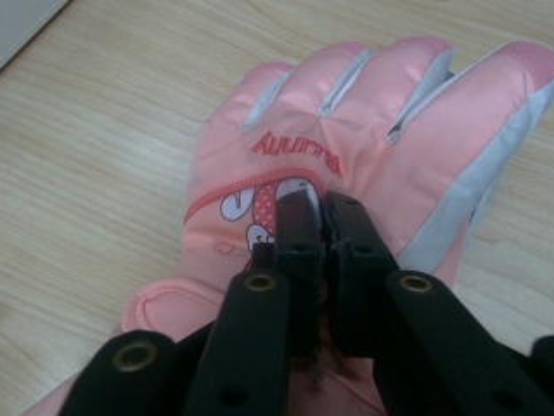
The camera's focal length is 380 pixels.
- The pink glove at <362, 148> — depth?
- 4.9 inches
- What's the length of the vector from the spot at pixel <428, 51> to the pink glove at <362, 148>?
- 2.0 inches
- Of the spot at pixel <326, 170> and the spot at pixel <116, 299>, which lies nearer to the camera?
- The spot at pixel <326, 170>
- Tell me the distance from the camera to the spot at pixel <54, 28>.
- 9.1 inches
